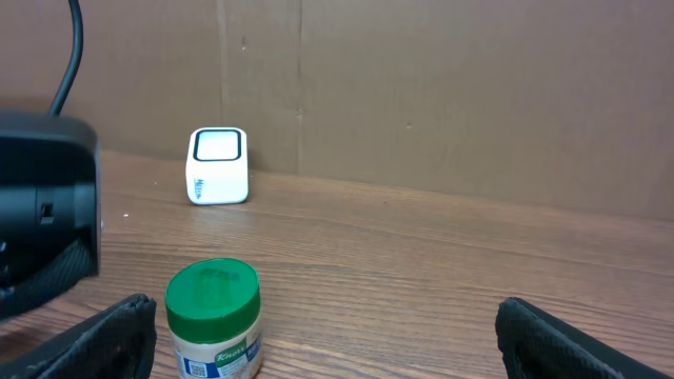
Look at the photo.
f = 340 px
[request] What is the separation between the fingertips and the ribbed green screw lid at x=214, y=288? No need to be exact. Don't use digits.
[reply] Eighteen centimetres
